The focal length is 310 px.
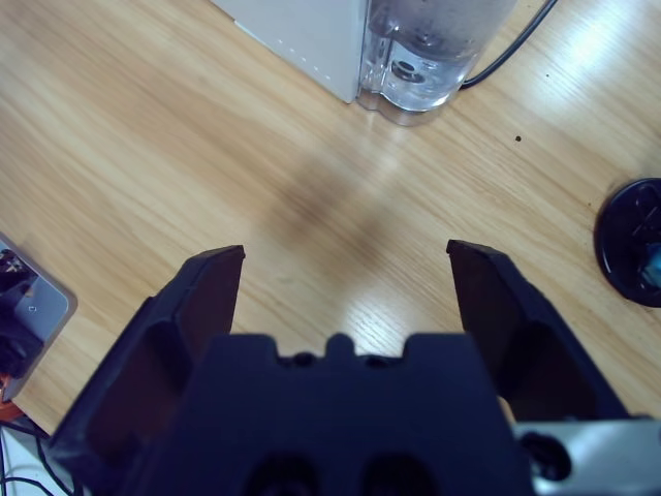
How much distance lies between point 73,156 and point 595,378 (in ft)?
1.20

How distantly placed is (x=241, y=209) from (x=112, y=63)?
0.17 m

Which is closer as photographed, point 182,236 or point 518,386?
point 518,386

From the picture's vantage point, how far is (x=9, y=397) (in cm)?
24.9

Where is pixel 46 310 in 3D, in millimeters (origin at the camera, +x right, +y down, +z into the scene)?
(-244, 40, 252)

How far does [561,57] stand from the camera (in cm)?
26.7

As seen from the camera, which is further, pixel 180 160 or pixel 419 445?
pixel 180 160

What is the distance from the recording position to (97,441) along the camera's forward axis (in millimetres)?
52

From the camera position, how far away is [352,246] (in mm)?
261

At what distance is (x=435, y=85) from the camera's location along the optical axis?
0.21m

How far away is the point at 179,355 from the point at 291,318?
183 mm

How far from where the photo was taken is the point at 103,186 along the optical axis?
261mm

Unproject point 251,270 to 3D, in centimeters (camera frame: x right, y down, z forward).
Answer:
(-7.4, 0.6, 26.0)

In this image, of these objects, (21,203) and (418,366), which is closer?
(418,366)

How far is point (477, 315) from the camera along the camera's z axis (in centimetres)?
9.7

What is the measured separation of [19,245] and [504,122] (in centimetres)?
43.5

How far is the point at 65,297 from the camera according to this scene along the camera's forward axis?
0.831ft

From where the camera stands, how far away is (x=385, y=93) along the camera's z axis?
238 mm

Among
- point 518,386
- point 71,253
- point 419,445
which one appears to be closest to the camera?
point 419,445

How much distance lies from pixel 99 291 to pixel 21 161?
138 mm

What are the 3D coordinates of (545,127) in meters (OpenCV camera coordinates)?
(0.180, -0.118, 0.265)

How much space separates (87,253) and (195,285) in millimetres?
246

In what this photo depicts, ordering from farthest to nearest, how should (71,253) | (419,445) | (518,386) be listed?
(71,253) → (518,386) → (419,445)
